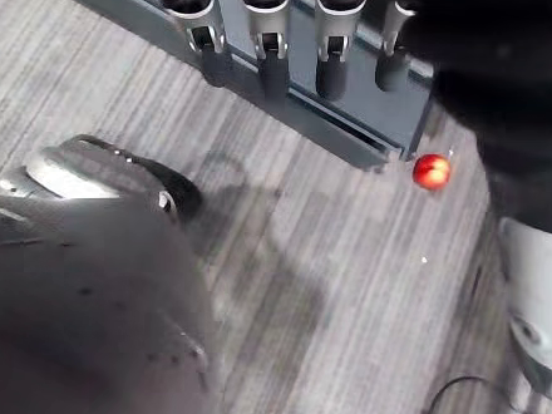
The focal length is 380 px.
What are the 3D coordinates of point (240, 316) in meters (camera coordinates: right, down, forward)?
(-0.051, 0.165, 0.600)

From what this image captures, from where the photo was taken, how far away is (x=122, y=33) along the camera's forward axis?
0.584 metres

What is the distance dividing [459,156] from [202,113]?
18.53 inches

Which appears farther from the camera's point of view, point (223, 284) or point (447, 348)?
point (447, 348)

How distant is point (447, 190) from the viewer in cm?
67.6

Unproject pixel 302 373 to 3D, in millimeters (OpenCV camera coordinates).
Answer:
(45, 257, 611)

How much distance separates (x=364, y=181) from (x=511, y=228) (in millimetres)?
577

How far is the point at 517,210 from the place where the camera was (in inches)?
3.03

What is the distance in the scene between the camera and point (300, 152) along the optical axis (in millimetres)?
631

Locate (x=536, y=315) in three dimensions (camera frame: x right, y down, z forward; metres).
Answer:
(0.065, 0.027, 0.091)

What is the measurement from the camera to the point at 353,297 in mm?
632

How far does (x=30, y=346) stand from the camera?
10.1 cm

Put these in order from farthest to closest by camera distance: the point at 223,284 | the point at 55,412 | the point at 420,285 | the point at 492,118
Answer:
the point at 420,285, the point at 223,284, the point at 55,412, the point at 492,118

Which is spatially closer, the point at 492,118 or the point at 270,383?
the point at 492,118

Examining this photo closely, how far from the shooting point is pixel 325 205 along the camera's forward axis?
2.078ft

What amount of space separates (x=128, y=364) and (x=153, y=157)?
1.643ft

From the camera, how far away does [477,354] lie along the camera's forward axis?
67.1cm

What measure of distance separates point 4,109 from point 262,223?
15.20 inches

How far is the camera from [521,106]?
0.062m

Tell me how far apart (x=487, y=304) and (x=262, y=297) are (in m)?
0.417

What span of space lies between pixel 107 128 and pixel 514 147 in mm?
595

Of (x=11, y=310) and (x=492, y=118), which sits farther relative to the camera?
(x=11, y=310)

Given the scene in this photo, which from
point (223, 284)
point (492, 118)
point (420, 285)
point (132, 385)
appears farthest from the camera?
point (420, 285)
